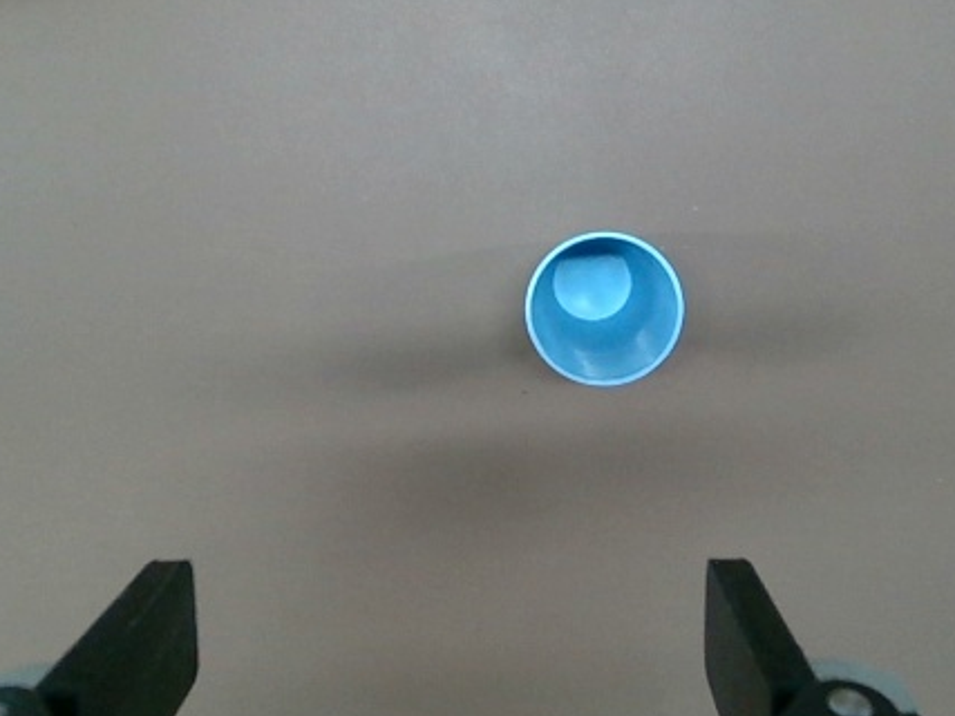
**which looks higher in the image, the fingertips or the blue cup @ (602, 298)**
In the image, the blue cup @ (602, 298) appears higher than the fingertips.

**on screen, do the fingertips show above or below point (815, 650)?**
In the image, the fingertips are above point (815, 650).

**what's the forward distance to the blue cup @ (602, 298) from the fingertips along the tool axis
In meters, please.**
0.369 meters from the fingertips.

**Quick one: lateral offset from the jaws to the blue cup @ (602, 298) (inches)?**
Probably 2.7 inches to the right.

